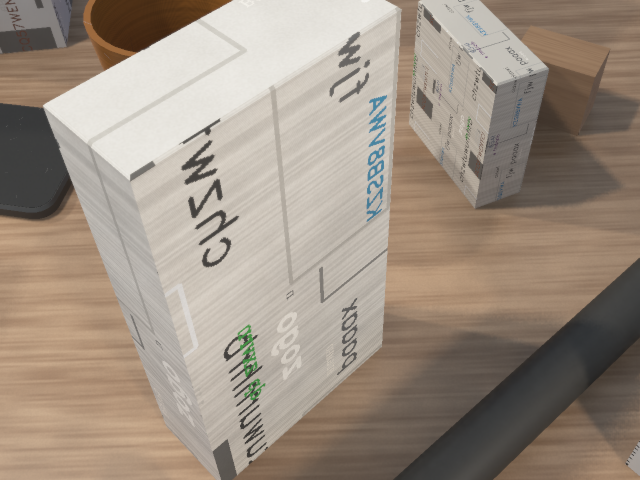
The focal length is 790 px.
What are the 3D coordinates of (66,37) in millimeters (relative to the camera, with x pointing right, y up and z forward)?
(-161, 128, 504)

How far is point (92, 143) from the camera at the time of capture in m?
0.188

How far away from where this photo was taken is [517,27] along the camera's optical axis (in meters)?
0.502

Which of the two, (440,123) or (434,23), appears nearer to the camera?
(434,23)

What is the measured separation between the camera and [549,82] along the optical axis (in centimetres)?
42.2

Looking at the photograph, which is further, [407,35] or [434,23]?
[407,35]

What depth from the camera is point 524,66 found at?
35.0cm

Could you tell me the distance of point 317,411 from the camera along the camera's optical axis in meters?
0.335

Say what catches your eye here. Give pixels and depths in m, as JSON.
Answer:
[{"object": "block", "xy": [567, 77], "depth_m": 0.414}]

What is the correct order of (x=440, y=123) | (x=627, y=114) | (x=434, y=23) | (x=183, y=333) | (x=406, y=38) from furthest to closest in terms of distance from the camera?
(x=406, y=38) > (x=627, y=114) > (x=440, y=123) > (x=434, y=23) > (x=183, y=333)

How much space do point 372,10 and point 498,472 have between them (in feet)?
0.589

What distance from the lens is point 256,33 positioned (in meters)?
0.213

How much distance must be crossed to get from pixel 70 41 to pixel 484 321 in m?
0.320

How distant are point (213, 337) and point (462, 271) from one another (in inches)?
6.66

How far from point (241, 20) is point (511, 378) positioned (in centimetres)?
18.1

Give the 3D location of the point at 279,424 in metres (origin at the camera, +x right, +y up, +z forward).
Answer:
(-0.016, -0.074, 0.319)

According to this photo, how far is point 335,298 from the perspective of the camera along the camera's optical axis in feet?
0.957

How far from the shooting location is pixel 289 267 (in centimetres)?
25.5
